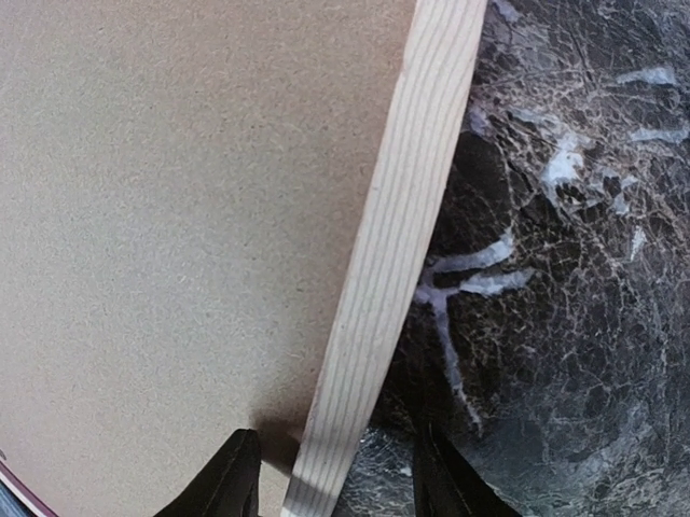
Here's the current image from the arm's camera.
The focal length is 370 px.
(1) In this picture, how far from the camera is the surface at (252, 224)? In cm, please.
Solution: 9.1
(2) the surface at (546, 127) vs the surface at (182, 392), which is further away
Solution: surface at (182, 392)
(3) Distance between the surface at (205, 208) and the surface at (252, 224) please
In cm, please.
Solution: 1.4
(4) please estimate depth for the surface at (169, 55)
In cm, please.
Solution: 8.9
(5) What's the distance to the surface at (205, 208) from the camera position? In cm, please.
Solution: 9.3
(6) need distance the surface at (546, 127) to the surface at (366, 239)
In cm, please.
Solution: 5.4
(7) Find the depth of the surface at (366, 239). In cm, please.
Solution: 8.2
